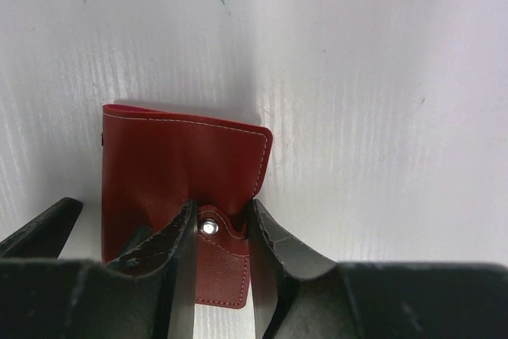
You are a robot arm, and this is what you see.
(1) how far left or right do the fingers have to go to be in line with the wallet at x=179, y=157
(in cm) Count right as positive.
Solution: -2.0
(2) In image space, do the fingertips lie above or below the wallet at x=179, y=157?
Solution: below
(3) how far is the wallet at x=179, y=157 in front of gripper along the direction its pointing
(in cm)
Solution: 1.1
